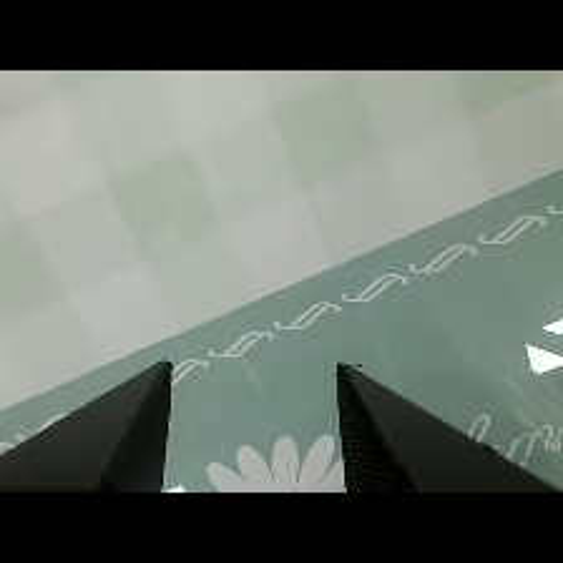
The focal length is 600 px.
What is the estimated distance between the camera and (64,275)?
0.274m

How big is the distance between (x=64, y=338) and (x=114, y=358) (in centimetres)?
2.5

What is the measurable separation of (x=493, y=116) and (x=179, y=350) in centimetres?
17.8

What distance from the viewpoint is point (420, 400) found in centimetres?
31.1

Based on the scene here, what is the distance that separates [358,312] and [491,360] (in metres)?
0.076

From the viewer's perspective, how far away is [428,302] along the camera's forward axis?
0.961ft

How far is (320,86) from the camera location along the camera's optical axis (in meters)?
0.255

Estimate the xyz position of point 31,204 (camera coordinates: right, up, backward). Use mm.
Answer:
(-100, 38, -263)

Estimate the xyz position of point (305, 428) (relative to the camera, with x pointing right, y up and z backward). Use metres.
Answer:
(0.022, -0.071, -0.311)

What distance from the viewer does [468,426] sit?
12.53 inches

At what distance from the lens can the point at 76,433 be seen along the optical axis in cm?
8.4

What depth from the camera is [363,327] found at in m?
0.295

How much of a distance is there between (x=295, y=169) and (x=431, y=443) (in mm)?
198

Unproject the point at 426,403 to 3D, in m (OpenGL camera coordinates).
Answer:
(0.084, -0.058, -0.312)

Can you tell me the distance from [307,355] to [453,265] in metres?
0.082

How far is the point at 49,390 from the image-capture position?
0.293 metres

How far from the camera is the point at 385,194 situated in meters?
0.273

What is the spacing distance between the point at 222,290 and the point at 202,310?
0.045ft
